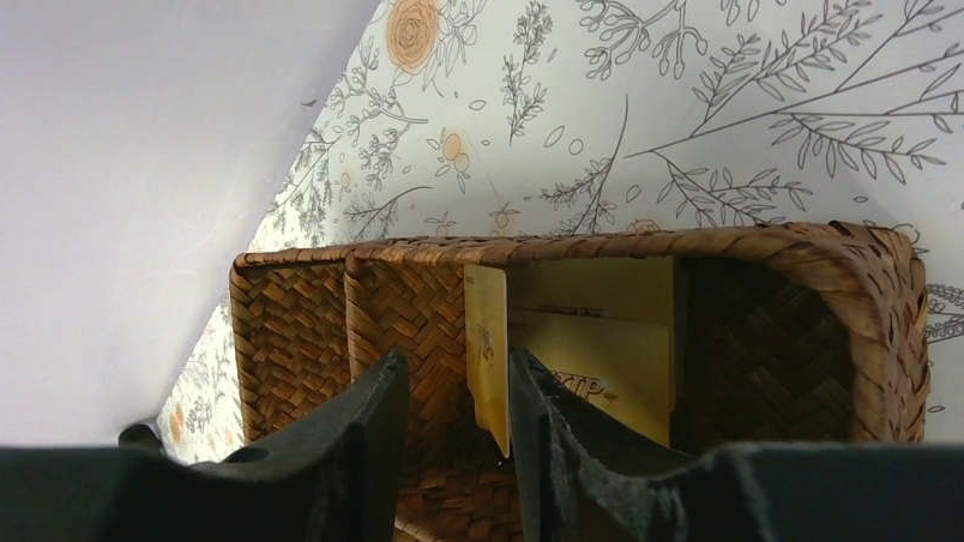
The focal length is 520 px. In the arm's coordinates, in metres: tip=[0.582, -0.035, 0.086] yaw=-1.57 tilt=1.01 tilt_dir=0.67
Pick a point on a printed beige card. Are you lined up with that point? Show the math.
Printed beige card: at (601, 372)
Going straight down, the gripper lands at: (544, 333)
Offset right in the picture ~ 0.020 m
Offset up in the picture ~ -0.010 m
Picture right, in the arm's axes = (cos(yaw), sin(yaw)) = (cos(-1.57), sin(-1.57)) = (0.001, -1.000)
Picture up, in the arm's axes = (-sin(yaw), cos(yaw)) = (1.000, 0.001)
Move = offset right * picture right + offset up * picture up = 0.020 * (0.001, -1.000) + (-0.010) * (1.000, 0.001) = (-0.010, -0.020) m
New position = tip + move = (0.582, -0.035) + (-0.010, -0.020) = (0.572, -0.055) m
Distance to move = sqrt((-0.010)**2 + (-0.020)**2) = 0.022 m
Lined up (within 0.02 m)? 0.022 >= 0.02, so no
